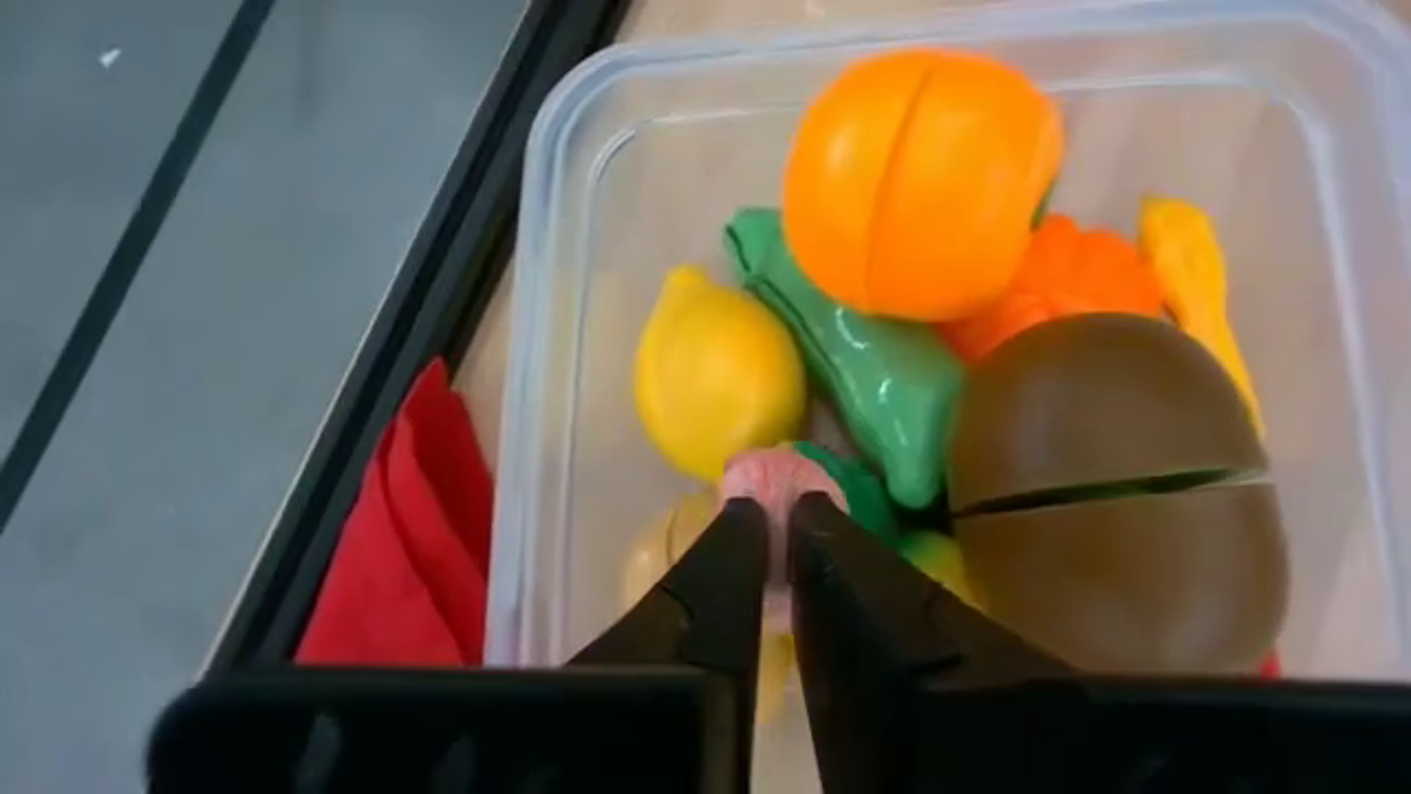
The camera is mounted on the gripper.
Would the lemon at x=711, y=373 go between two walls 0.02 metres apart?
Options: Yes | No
No
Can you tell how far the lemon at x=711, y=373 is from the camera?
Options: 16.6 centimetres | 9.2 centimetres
16.6 centimetres
